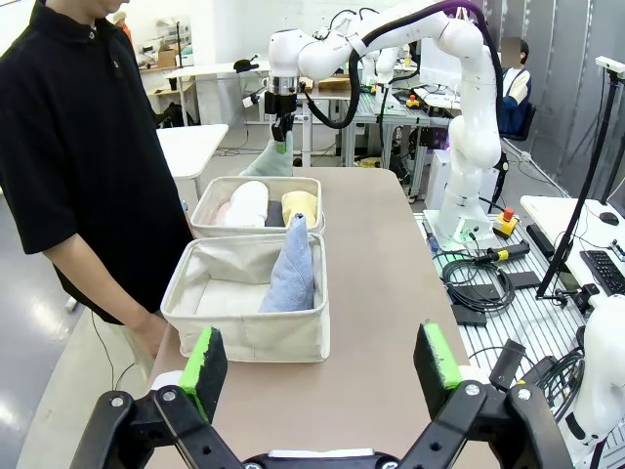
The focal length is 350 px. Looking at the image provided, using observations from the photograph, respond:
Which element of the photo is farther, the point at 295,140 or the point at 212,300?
the point at 295,140

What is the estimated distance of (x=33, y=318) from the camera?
167.6 cm

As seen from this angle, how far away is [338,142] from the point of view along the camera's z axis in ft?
11.80

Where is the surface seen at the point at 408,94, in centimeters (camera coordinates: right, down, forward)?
(77.8, -115.6, 259.9)

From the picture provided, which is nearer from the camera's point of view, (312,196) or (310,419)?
(310,419)

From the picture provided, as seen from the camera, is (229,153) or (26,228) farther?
(229,153)

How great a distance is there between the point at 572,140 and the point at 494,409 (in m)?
4.14

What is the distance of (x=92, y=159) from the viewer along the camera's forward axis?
0.53 meters

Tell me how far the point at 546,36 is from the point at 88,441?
15.101 feet

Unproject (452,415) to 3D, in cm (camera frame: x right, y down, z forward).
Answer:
(3.9, 4.8, 8.3)

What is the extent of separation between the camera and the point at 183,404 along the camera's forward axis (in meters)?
0.09

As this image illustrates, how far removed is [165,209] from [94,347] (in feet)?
4.31

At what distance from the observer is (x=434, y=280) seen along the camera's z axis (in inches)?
30.84

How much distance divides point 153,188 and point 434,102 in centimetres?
217.2

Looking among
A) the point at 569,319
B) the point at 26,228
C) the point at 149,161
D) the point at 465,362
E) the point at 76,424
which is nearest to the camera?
the point at 26,228

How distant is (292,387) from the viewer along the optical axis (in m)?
0.57

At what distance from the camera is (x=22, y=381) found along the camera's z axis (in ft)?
4.33

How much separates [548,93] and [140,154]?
4.24 metres

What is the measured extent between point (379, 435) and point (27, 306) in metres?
2.32

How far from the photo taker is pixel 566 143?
307.1cm

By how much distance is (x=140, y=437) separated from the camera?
0.09 m

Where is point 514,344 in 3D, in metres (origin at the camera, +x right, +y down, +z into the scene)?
(0.517, 0.268, 0.773)

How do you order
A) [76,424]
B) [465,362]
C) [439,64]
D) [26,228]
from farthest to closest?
[439,64]
[76,424]
[465,362]
[26,228]
